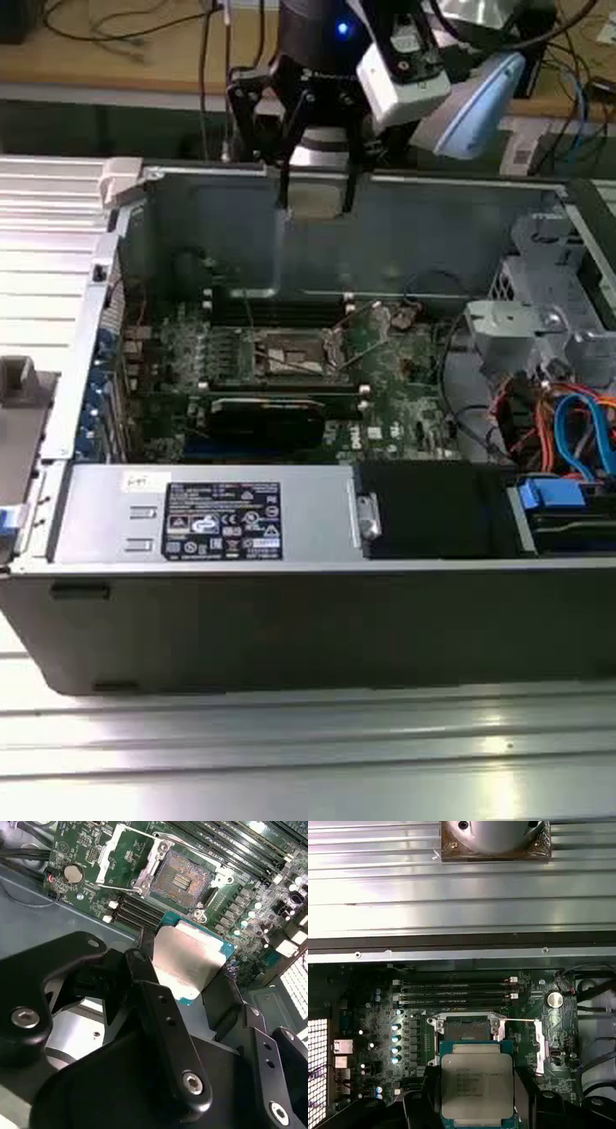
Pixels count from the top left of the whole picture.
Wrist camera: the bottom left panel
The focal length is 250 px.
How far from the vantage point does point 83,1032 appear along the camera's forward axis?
417 mm

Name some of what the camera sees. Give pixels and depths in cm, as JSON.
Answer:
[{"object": "cpu", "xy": [192, 952], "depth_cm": 14.3}]

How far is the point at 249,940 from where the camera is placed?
328mm

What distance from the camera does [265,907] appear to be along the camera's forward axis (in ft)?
0.989

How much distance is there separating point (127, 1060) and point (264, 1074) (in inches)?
1.70

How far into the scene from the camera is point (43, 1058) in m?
0.065

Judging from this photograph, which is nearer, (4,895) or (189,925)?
(189,925)

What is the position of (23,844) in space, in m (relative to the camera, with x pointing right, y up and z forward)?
(-0.151, 0.152, 0.298)

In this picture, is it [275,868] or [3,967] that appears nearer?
[3,967]

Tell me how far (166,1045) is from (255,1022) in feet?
0.192

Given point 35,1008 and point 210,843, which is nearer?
point 35,1008

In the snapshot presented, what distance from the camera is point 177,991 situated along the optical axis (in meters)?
0.146

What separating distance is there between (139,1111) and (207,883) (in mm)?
273

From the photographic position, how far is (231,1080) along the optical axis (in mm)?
78

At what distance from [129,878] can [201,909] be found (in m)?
0.092

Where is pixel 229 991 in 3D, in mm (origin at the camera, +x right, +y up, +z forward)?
(39, -9, 129)

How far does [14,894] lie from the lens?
28.6cm

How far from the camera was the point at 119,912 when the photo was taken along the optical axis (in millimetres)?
314
